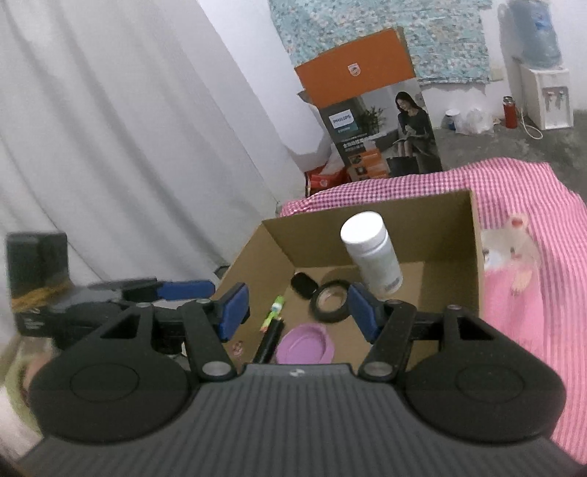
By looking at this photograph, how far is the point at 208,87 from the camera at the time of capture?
1.32 metres

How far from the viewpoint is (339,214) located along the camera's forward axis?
0.36 m

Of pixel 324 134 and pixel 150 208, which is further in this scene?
pixel 324 134

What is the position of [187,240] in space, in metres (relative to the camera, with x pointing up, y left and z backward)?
(-0.069, 0.536, -1.252)

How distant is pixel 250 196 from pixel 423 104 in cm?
99.7

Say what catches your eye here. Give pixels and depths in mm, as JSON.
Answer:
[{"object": "pink lid", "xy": [305, 345], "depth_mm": 342}, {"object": "white bottle", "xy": [372, 253], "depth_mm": 300}, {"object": "white curtain", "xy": [110, 147], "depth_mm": 937}, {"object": "black tape roll", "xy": [329, 302], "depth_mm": 382}, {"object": "green pen", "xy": [274, 311], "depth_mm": 410}]

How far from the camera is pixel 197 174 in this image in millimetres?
1280

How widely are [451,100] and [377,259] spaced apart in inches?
61.95

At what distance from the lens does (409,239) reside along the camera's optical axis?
0.34 metres

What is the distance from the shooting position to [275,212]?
164.5cm

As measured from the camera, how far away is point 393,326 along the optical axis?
7.7 cm

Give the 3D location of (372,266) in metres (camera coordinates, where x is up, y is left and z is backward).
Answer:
(-0.047, -0.086, -0.309)

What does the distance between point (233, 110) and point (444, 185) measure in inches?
50.08

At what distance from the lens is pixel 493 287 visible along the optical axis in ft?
0.88

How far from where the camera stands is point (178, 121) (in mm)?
1194

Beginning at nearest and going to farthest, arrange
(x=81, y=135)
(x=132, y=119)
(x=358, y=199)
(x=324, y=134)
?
(x=358, y=199), (x=81, y=135), (x=132, y=119), (x=324, y=134)

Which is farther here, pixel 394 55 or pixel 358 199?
pixel 394 55

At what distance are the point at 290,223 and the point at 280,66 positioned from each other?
1463 millimetres
